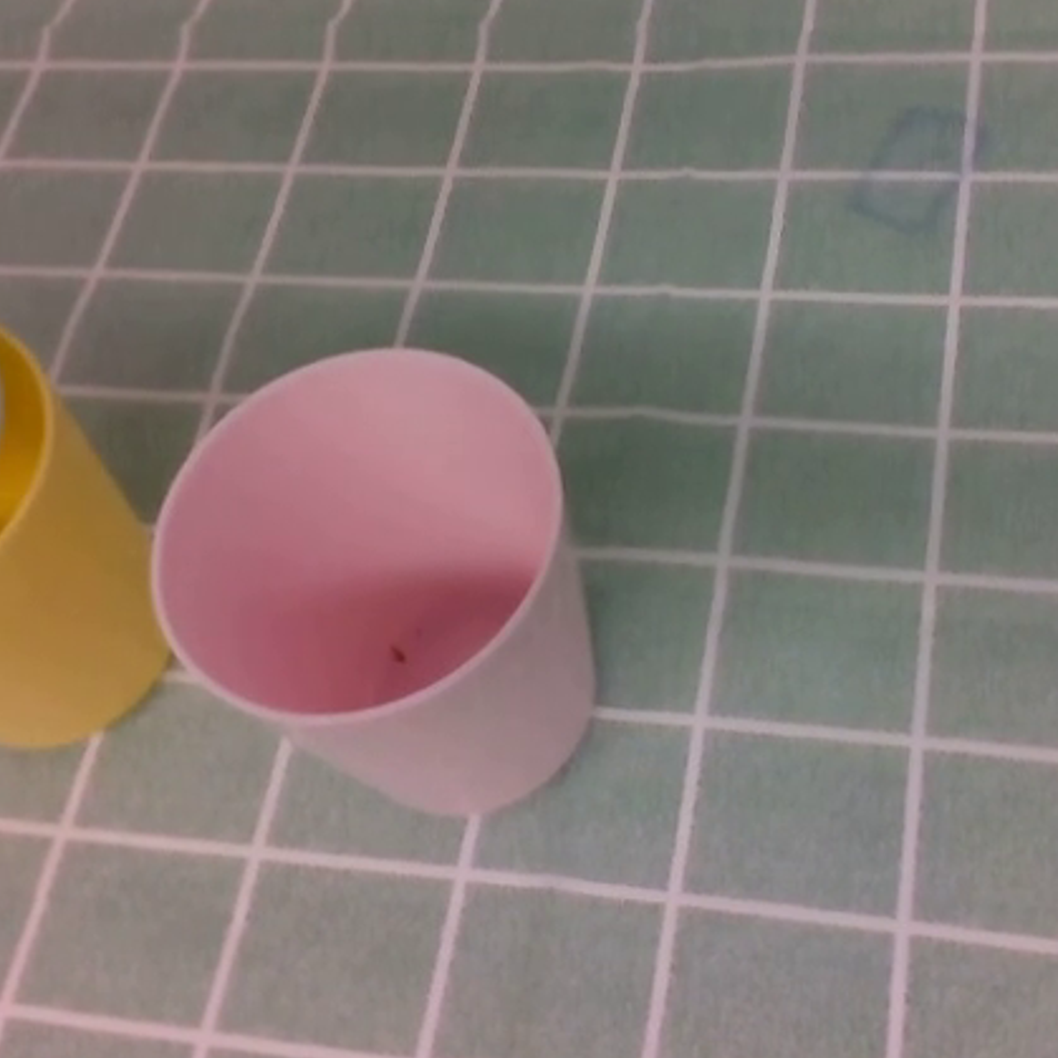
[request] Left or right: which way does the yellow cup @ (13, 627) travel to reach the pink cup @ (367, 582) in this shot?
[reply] right
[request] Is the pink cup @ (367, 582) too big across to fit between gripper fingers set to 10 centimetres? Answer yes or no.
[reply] no
